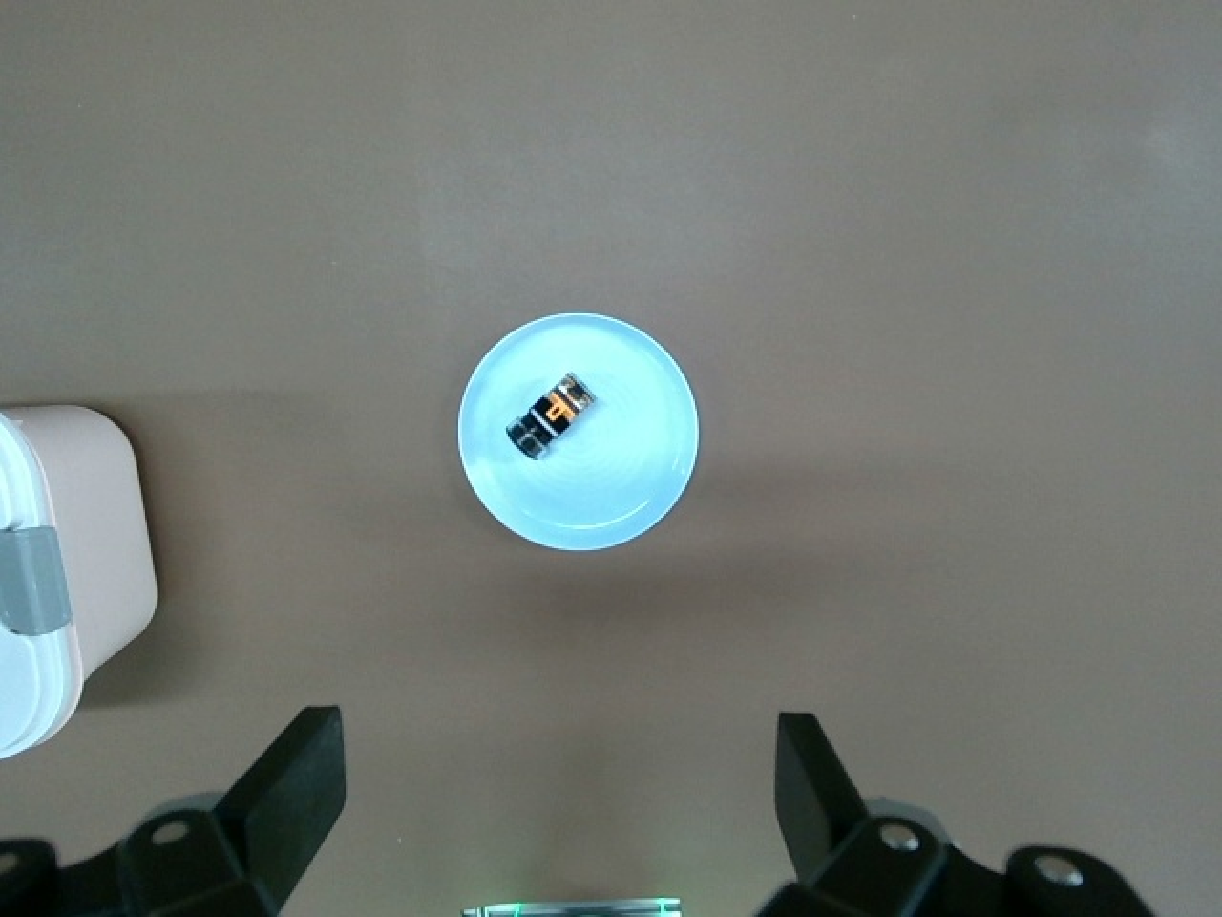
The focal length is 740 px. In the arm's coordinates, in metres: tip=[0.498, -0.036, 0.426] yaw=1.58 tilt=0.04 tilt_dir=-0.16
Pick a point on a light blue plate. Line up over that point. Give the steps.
Light blue plate: at (613, 476)
Going straight down, the gripper lands at: (600, 454)
Offset right in the image ≈ 0.011 m
Offset up in the image ≈ -0.018 m
Image right, in the arm's axes = (cos(yaw), sin(yaw)) = (cos(1.58), sin(1.58)) = (-0.009, 1.000)
Image up, in the arm's axes = (-sin(yaw), cos(yaw)) = (-1.000, -0.009)
Move = offset right × image right + offset up × image up = 0.011 × (-0.009, 1.000) + (-0.018) × (-1.000, -0.009) = (0.018, 0.011) m
New position = tip + move = (0.498, -0.036) + (0.018, 0.011) = (0.516, -0.025) m
Distance to move = √(0.018² + 0.011²) = 0.021 m
Lined up to begin with (within 0.02 m)? 0.021 ≥ 0.02, so no
